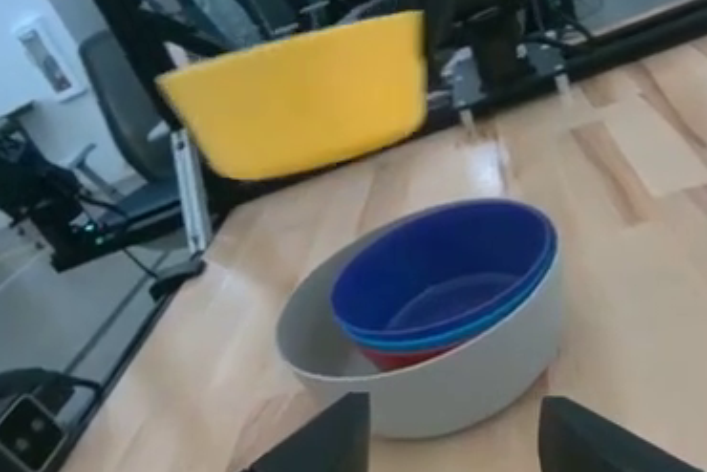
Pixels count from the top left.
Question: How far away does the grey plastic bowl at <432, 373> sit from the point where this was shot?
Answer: 10.4 inches

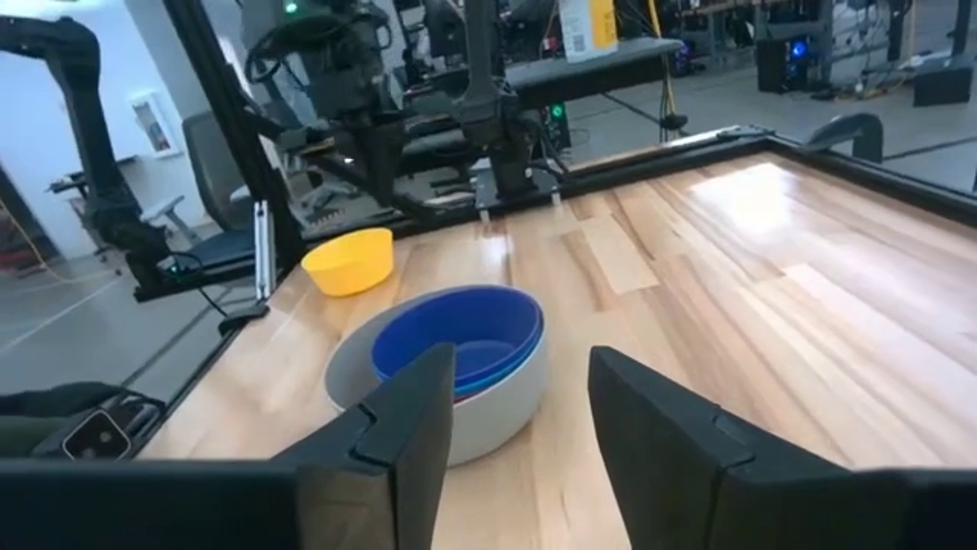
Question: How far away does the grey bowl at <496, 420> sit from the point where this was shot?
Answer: 11.7 inches

